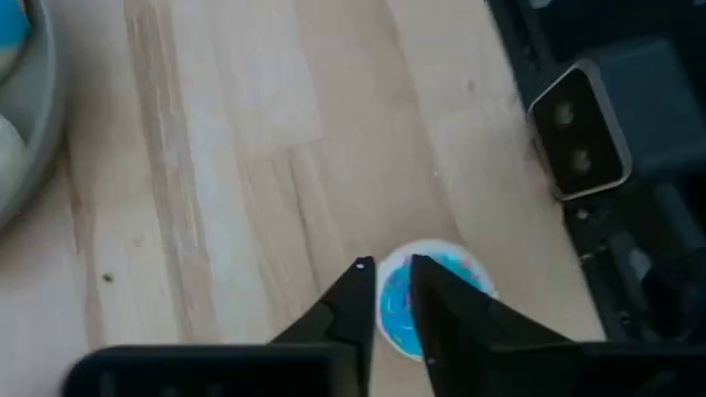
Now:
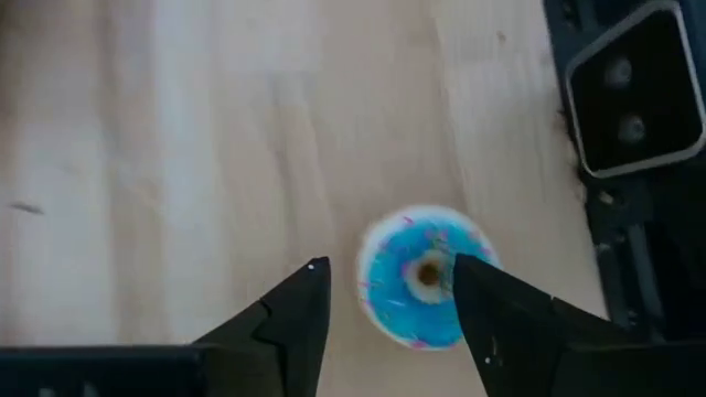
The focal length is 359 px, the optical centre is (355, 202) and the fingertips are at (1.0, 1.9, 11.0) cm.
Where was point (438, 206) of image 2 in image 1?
[436, 239]
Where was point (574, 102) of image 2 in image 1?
[539, 135]
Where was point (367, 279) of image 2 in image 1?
[381, 310]
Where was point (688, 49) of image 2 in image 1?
[607, 100]
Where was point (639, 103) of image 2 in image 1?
[583, 139]
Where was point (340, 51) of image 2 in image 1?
[338, 117]
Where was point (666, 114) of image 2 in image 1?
[601, 149]
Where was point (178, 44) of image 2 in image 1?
[208, 131]
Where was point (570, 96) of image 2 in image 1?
[536, 131]
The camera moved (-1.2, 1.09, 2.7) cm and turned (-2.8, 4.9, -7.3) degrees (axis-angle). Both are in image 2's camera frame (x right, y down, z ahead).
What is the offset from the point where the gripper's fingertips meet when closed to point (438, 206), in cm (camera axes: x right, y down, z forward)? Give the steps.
Match in image 1: (436, 239)
Lens distortion: small
With the camera's turn undone = (436, 239) rotated by (2.8, -4.9, 7.3) degrees = (400, 229)
Shift in x = 400 - 438 = -38 px
Pixels from centre = 400 - 355 = 45 px
Depth = (focal length * move right - pixels from centre * move ahead) / shift = (359 * (-1.2) - 45 * 2.7) / (-38) = (-430.8 - 121.5) / (-38) = -552.3 / (-38) = 14.5 cm
Right of the camera = (x - centre x) * depth / focal length = (438 - 355) * 14.5 / 359 = 3.4 cm
Down from the camera = (y - centre y) * depth / focal length = (206 - 202) * 14.5 / 359 = 0.2 cm
Offset = (right, down, depth) - fingertips = (3.4, 0.2, 14.5) - (1.0, 1.9, 11.0) = (2.4, -1.7, 3.5) cm
Is that point where the fingertips would close? no
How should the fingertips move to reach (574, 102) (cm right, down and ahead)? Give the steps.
Match in image 1: (539, 135)
Lens distortion: small
With the camera's turn undone = (539, 135) rotated by (2.8, -4.9, 7.3) degrees = (511, 141)
Shift in x = 511 - 574 = -63 px
Pixels from centre = 511 - 355 = 156 px
Depth = (focal length * move right - pixels from centre * move ahead) / shift = (359 * (-1.2) - 156 * 2.7) / (-63) = (-430.8 - 421.2) / (-63) = -852 / (-63) = 13.5 cm
Right of the camera = (x - centre x) * depth / focal length = (574 - 355) * 13.5 / 359 = 8.2 cm
Down from the camera = (y - centre y) * depth / focal length = (102 - 202) * 13.5 / 359 = -3.8 cm
Offset = (right, down, depth) - fingertips = (8.2, -3.8, 13.5) - (1.0, 1.9, 11.0) = (7.2, -5.7, 2.5) cm
Is that point where the fingertips would close? no
